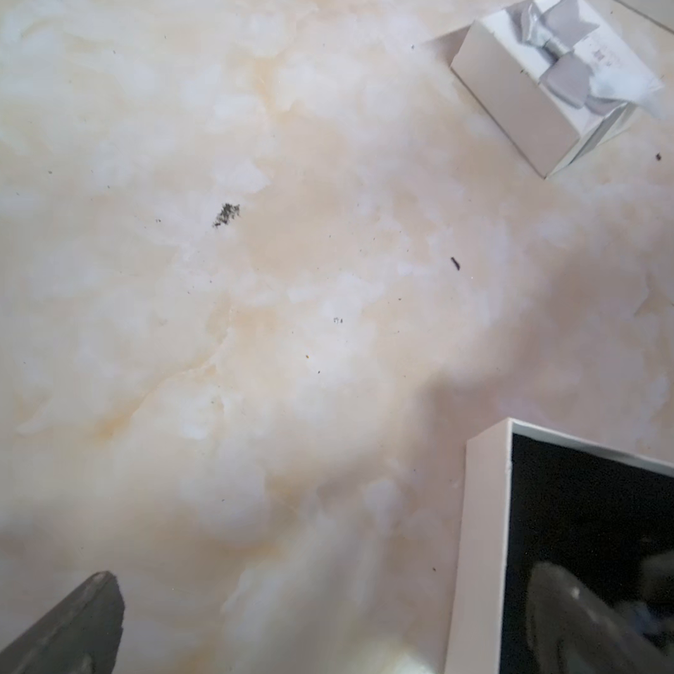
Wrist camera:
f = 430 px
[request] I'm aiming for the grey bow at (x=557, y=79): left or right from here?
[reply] Right.
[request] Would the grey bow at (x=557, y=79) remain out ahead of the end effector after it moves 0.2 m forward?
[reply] Nope.
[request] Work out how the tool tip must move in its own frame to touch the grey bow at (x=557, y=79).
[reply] Right 10.9 cm; up 10.6 cm; forward 16.7 cm.
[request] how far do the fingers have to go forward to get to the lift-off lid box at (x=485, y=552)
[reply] About 2.6 cm.
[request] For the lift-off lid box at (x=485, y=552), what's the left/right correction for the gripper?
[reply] Right 4.9 cm.
